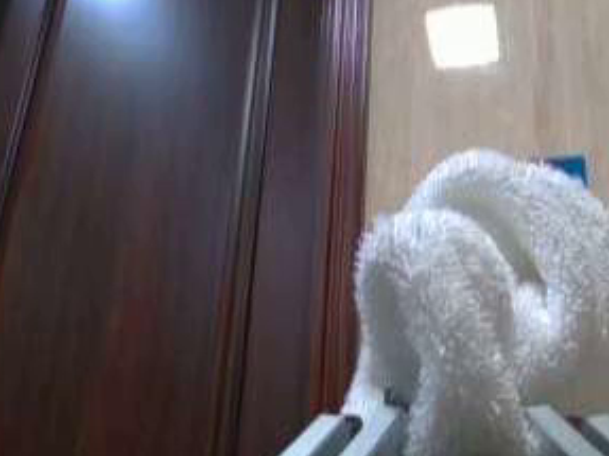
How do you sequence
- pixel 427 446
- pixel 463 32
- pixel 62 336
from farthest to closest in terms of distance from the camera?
pixel 62 336
pixel 463 32
pixel 427 446

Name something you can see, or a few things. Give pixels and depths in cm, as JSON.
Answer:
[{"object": "towel", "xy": [508, 278], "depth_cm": 18.5}]

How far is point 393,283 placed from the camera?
0.187 metres

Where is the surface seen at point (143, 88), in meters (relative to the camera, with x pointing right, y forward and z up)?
(-0.261, 1.181, 0.176)

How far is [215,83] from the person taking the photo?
3.748 ft

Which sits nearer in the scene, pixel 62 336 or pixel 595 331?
pixel 595 331

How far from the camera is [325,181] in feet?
2.931

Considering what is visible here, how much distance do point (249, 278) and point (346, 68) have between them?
0.267m

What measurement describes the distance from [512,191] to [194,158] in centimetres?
93.4

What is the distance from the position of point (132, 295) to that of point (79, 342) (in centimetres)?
8.8

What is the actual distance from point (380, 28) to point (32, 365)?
624 mm

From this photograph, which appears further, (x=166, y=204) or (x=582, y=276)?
(x=166, y=204)

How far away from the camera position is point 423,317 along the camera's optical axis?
0.177 metres

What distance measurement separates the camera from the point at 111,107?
1186mm

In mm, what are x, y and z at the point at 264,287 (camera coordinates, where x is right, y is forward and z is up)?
(-53, 1001, -63)

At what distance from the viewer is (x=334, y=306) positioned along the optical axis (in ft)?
2.728

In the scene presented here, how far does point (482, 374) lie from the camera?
166 mm

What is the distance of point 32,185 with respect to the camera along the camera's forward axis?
118.0 centimetres
